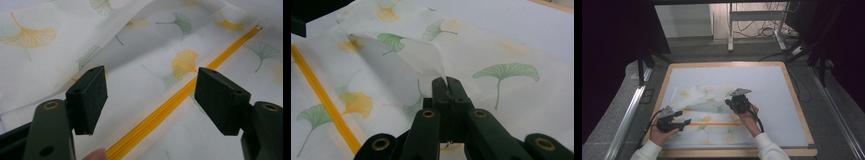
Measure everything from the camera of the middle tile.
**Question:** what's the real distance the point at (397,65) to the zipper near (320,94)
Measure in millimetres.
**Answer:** Somewhere around 111 mm.

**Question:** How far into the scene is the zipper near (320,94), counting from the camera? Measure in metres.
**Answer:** Roughly 0.201 m.

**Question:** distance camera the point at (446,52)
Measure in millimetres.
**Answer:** Depth: 233 mm.

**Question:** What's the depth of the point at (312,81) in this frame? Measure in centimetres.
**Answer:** It's about 21.5 cm away.

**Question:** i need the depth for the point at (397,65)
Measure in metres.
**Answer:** About 0.224 m.

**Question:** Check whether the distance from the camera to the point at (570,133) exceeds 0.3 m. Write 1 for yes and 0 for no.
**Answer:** 0

